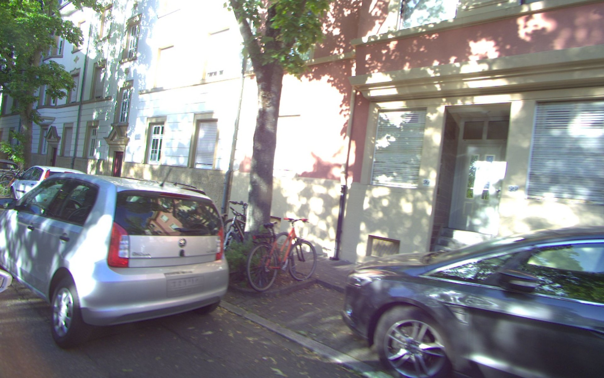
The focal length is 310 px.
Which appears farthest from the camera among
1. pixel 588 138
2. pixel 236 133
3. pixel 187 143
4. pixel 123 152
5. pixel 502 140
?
pixel 123 152

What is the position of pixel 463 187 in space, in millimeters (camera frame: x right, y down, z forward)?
(4156, -244, 8074)

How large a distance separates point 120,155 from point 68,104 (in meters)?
7.65

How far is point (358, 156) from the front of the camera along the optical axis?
7579mm

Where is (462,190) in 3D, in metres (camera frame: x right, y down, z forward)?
(4.15, -0.19, 8.07)

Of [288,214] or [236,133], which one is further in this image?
[236,133]

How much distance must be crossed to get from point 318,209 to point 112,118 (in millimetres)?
13085

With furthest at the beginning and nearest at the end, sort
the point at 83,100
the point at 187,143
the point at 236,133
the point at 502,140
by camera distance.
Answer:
the point at 83,100, the point at 187,143, the point at 236,133, the point at 502,140

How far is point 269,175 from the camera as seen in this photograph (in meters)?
5.48

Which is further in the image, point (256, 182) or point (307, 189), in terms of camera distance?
point (307, 189)

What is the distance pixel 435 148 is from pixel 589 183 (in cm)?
255

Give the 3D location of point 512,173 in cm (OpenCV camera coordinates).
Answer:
(391, -44, 581)

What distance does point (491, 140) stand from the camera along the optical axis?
7776 millimetres

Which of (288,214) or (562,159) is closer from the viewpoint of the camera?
(562,159)

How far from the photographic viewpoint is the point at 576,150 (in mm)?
5372

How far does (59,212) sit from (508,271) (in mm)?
4264

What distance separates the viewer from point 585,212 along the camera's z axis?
513cm

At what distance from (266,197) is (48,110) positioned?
22627 millimetres

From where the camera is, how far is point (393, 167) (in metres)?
7.22

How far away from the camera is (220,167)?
415 inches

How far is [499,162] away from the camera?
766cm

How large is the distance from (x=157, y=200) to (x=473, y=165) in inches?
300

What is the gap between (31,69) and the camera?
13030mm
